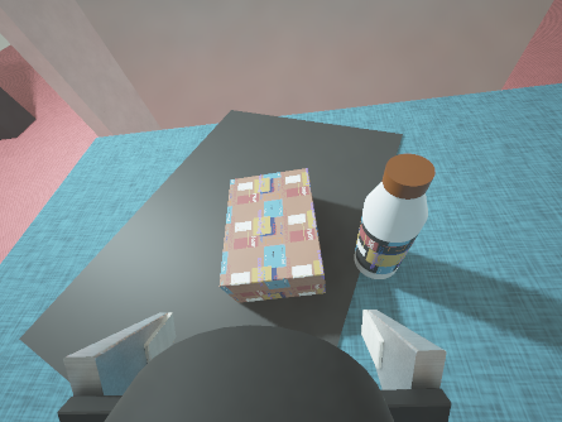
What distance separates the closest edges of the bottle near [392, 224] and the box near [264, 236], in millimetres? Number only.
38
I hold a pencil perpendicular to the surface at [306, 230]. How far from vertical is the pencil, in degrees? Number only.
0
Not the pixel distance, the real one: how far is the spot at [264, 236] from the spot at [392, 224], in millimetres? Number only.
122
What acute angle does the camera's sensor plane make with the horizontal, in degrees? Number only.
38
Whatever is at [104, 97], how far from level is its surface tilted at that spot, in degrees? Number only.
90
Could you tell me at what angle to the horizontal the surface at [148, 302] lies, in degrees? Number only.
0
